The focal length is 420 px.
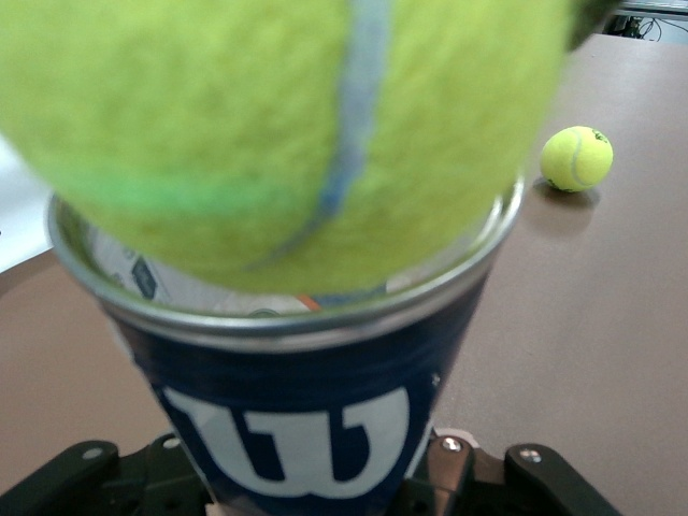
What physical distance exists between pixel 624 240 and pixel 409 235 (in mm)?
405

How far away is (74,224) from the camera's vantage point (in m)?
0.070

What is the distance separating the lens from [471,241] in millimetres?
74

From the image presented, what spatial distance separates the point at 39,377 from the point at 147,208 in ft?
0.981

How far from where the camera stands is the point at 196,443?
0.072 metres

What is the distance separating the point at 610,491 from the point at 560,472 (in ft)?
0.531

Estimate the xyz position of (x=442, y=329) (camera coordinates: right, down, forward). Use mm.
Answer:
(14, 10, 62)

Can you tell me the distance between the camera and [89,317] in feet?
1.036

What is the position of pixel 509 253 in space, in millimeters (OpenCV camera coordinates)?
(144, -8, 370)

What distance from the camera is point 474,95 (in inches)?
1.98

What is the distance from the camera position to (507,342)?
29.4 cm

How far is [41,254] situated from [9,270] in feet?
0.088

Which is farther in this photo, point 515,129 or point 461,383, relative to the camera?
point 461,383

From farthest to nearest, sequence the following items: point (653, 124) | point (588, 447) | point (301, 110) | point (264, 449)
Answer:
point (653, 124) > point (588, 447) > point (264, 449) > point (301, 110)

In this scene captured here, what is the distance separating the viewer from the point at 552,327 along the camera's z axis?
304mm

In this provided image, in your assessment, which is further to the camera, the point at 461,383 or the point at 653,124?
the point at 653,124

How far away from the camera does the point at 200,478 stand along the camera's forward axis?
3.62 inches
